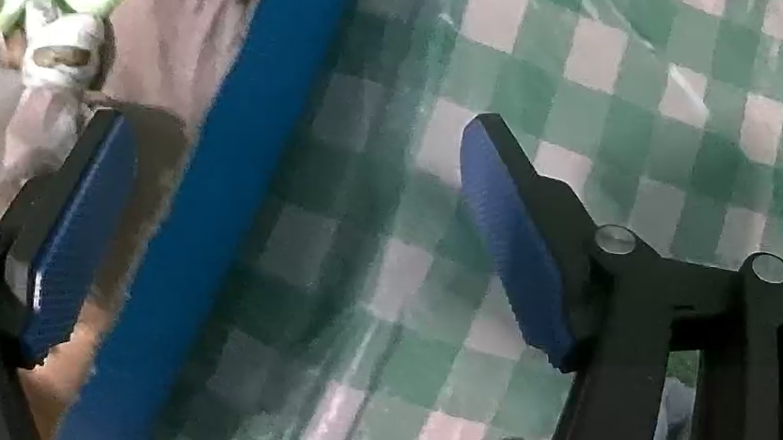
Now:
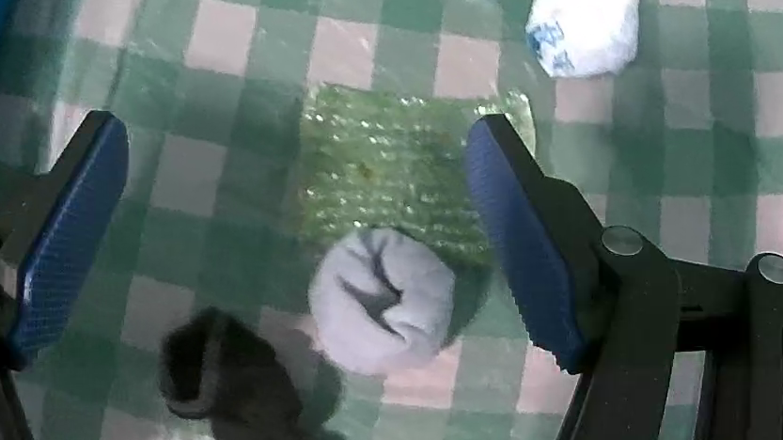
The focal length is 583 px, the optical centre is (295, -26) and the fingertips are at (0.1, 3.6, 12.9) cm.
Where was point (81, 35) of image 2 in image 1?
[420, 167]
